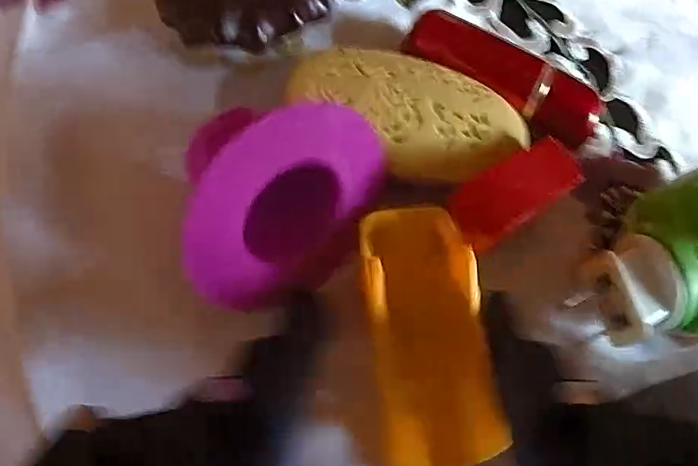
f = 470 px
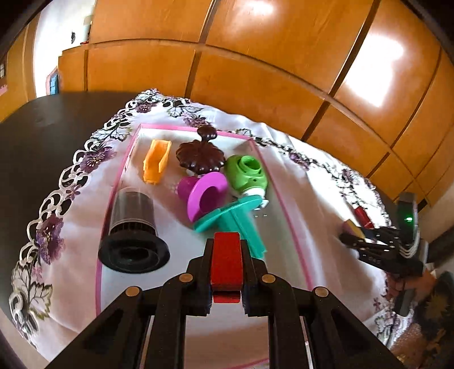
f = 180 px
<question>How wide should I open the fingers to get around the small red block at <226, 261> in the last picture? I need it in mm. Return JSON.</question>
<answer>{"estimate_mm": 16}</answer>
